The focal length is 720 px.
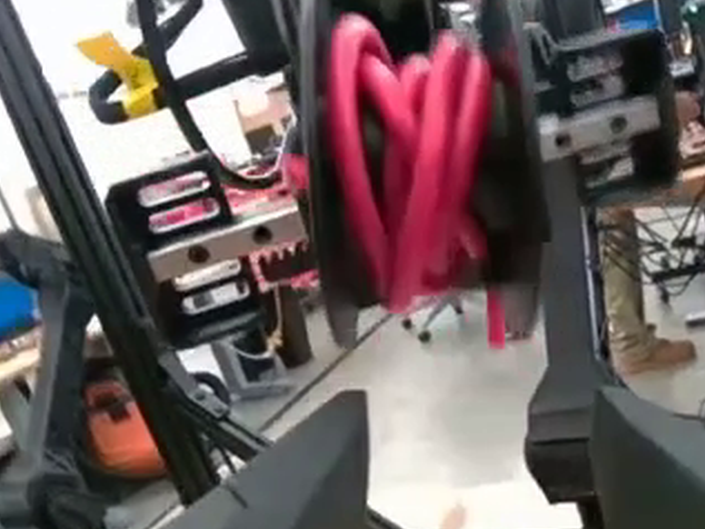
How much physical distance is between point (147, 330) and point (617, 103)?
0.50 m

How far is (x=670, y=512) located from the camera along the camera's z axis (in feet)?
0.25

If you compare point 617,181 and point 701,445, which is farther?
point 617,181

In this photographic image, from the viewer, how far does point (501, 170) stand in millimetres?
130

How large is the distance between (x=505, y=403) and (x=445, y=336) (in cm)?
114.1

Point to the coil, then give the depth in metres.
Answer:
[414, 127], 0.122 metres

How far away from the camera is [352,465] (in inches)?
3.28

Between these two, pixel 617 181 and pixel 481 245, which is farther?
pixel 617 181

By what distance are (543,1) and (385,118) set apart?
2.17 metres

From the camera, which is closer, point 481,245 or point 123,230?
point 481,245

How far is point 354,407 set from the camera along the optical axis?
3.70 inches

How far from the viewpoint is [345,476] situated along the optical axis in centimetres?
8.0

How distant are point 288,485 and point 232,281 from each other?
0.17 metres

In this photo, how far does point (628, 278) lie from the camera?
2.60m

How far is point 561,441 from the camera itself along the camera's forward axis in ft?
1.55

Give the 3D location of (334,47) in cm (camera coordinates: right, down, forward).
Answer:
(-0.3, -3.6, 12.2)

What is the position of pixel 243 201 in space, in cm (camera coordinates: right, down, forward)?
(-3.4, -2.0, 23.2)

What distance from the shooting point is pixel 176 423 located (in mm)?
651
